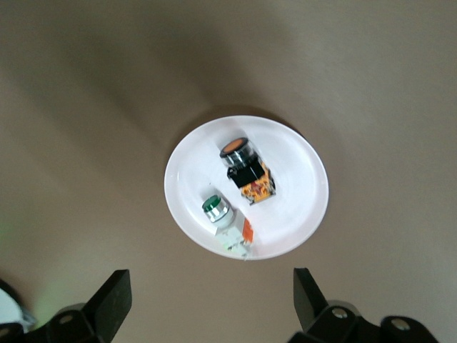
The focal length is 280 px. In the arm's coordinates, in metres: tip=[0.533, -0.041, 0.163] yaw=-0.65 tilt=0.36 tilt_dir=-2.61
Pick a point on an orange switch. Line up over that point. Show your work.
Orange switch: pixel (245, 171)
Going straight down, the gripper lands at: (236, 174)
Error right in the picture ≈ 0.008 m
Error up in the picture ≈ 0.004 m
Picture right, in the arm's axes = (cos(yaw), sin(yaw)) = (cos(-0.65), sin(-0.65)) = (0.796, -0.605)
Picture up, in the arm's axes = (-sin(yaw), cos(yaw)) = (0.605, 0.796)
Move = error right × picture right + error up × picture up = 0.008 × (0.796, -0.605) + 0.004 × (0.605, 0.796) = (0.009, -0.002) m
New position = tip + move = (0.533, -0.041) + (0.009, -0.002) = (0.542, -0.043) m
Length of the move = √(0.009² + (-0.002)²) = 0.009 m
Lined up to begin with (within 0.02 m)? 0.009 < 0.02, so yes
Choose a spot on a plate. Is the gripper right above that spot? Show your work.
Plate: pixel (300, 179)
Going straight down, the gripper lands at: (236, 174)
Error right in the picture ≈ 0.068 m
Error up in the picture ≈ -0.015 m
Picture right, in the arm's axes = (cos(yaw), sin(yaw)) = (cos(-0.65), sin(-0.65)) = (0.796, -0.605)
Picture up, in the arm's axes = (-sin(yaw), cos(yaw)) = (0.605, 0.796)
Move = error right × picture right + error up × picture up = 0.068 × (0.796, -0.605) + (-0.015) × (0.605, 0.796) = (0.045, -0.053) m
New position = tip + move = (0.533, -0.041) + (0.045, -0.053) = (0.578, -0.094) m
Length of the move = √(0.045² + (-0.053)²) = 0.070 m
Lined up (within 0.02 m)? 0.070 ≥ 0.02, so no
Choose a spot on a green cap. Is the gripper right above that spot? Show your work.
Green cap: pixel (223, 218)
Going straight down, the gripper lands at: (236, 174)
Error right in the picture ≈ -0.016 m
Error up in the picture ≈ -0.059 m
Picture right, in the arm's axes = (cos(yaw), sin(yaw)) = (cos(-0.65), sin(-0.65)) = (0.796, -0.605)
Picture up, in the arm's axes = (-sin(yaw), cos(yaw)) = (0.605, 0.796)
Move = error right × picture right + error up × picture up = -0.016 × (0.796, -0.605) + (-0.059) × (0.605, 0.796) = (-0.048, -0.037) m
New position = tip + move = (0.533, -0.041) + (-0.048, -0.037) = (0.485, -0.078) m
Length of the move = √((-0.048)² + (-0.037)²) = 0.061 m
Lined up (within 0.02 m)? 0.061 ≥ 0.02, so no
